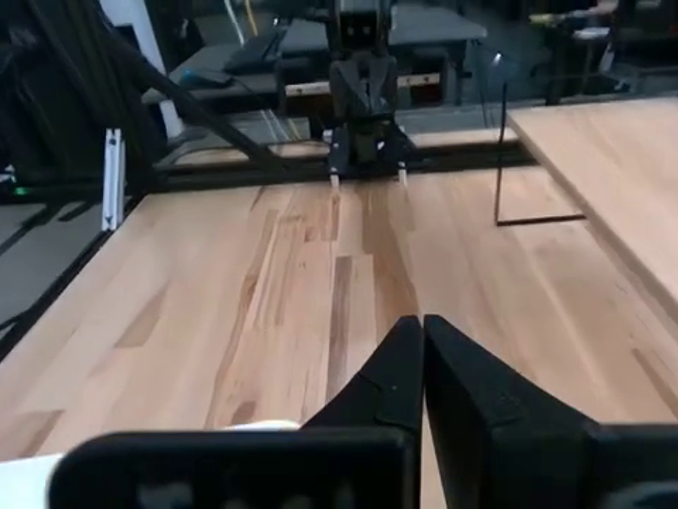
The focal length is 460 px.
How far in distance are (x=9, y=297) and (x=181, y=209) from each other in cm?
24.0

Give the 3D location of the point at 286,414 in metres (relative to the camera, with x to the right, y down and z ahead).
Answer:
(-0.042, 0.130, 0.375)

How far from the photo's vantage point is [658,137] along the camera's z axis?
39.5 cm

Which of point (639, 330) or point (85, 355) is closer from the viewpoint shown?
point (639, 330)

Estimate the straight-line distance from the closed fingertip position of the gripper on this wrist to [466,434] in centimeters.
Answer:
4.1

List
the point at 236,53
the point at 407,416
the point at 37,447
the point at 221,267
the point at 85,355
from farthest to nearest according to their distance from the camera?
the point at 236,53 > the point at 221,267 > the point at 85,355 > the point at 37,447 > the point at 407,416

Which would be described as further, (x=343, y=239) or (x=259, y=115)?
(x=259, y=115)

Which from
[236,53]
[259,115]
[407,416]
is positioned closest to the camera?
[407,416]

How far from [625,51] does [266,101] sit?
1.998 metres

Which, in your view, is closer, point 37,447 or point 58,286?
point 37,447

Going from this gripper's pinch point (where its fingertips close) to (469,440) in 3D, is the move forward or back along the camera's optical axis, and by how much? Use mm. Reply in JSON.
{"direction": "back", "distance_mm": 42}

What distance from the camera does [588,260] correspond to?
19.50 inches

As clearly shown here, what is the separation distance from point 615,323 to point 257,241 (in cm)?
42.6

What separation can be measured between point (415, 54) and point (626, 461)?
0.531 metres

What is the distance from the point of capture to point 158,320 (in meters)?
0.499

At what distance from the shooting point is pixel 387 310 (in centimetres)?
46.8

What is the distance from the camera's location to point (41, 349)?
0.480m

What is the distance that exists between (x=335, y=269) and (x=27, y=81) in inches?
24.95

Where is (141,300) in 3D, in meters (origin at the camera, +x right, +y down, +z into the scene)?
(-0.218, 0.051, 0.531)

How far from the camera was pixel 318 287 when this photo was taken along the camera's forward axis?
51.3cm

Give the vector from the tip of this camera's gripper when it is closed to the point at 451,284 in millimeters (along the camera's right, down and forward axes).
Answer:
(103, 14, 383)

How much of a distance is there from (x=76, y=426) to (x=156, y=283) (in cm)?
19.3

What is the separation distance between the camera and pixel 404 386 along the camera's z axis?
68 mm

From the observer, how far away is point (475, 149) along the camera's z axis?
0.761 m

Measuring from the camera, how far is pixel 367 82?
0.486 metres

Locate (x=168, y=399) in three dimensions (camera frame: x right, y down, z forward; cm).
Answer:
(-14.5, 12.5, 40.6)

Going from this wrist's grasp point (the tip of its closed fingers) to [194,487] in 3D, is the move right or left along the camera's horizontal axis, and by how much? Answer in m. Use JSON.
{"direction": "left", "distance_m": 0.032}
